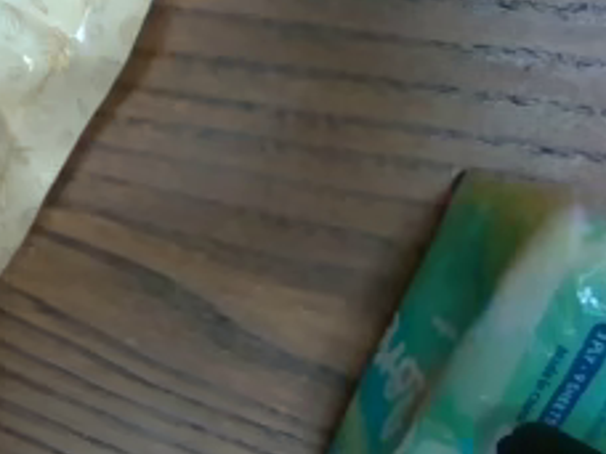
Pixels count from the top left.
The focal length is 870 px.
Q1. What's the distance from my viewpoint to the spot at column 514, row 131, in cm?
A1. 15.5

Q2. How far into the scene is the spot at column 360, row 258, counting from the camera, in cm?
A2. 16.0

Q3. In this picture, how far from the camera is the spot at column 482, row 250, in cm?
A3. 13.9

Q4. Next: the spot at column 115, row 43 or the spot at column 70, row 242, which is closer to the camera?
A4. spot at column 115, row 43

Q5. Say the depth of the spot at column 333, row 296. [cm]
A5. 16.1

